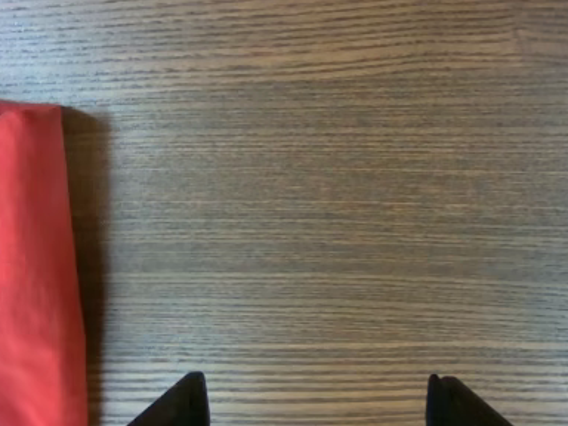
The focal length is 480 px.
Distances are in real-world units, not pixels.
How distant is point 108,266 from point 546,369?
0.206 m

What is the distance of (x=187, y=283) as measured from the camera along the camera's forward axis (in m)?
0.226

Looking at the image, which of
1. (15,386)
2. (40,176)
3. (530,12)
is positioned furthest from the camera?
(15,386)

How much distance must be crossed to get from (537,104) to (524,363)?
0.114 metres

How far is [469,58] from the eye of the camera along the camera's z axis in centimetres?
18.5

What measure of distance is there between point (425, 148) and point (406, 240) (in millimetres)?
40

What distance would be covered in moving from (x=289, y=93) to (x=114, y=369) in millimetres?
158

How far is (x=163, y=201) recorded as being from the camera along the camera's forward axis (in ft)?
0.719

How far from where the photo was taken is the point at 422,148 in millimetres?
195

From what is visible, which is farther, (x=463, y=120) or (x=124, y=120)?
(x=124, y=120)

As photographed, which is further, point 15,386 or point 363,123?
point 15,386

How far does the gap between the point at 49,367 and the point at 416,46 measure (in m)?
0.208

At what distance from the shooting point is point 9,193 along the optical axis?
0.652 ft

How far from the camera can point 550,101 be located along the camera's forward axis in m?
0.183

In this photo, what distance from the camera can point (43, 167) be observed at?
0.200 meters

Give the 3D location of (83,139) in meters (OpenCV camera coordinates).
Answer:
(-0.087, -0.032, 0.219)

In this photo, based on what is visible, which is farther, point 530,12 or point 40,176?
point 40,176

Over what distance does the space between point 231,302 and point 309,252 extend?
1.74 inches

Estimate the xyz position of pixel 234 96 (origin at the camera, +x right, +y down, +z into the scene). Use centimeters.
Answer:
(-2.0, -4.8, 20.4)

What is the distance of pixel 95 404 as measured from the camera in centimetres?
24.9

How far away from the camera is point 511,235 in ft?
0.643

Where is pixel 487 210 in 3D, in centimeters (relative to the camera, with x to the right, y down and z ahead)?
(8.6, -0.1, 19.6)

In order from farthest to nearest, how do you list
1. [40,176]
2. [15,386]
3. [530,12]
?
1. [15,386]
2. [40,176]
3. [530,12]
